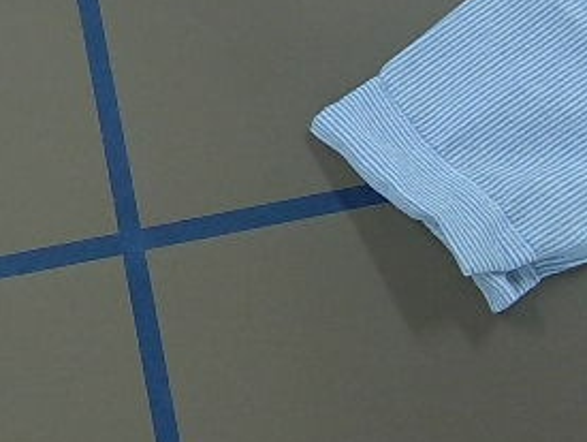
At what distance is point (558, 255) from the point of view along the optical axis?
0.443 meters

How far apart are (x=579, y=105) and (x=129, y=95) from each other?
0.666 feet

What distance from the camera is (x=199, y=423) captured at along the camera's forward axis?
42.4cm

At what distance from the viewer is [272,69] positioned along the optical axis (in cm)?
45.7

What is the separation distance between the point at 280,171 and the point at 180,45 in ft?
0.248

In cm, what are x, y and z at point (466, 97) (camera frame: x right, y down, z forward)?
(7.7, -5.6, 45.8)

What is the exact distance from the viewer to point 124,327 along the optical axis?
1.407ft

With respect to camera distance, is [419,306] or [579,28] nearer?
[419,306]

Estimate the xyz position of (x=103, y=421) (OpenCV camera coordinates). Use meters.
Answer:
(-0.080, 0.085, 0.421)

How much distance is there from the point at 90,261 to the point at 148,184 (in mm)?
43

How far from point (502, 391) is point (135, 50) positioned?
0.220 meters

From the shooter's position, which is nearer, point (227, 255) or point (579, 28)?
point (227, 255)

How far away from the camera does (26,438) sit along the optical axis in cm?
41.7

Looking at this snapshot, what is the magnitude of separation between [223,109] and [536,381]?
0.178 meters

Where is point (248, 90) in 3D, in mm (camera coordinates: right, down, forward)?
(-20, -60, 454)

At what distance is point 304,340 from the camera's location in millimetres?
435

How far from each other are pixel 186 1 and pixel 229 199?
0.321ft

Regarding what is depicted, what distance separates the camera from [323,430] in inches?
16.86

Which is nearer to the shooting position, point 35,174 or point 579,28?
point 35,174

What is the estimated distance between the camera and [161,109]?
1.474ft

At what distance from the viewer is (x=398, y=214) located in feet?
1.469
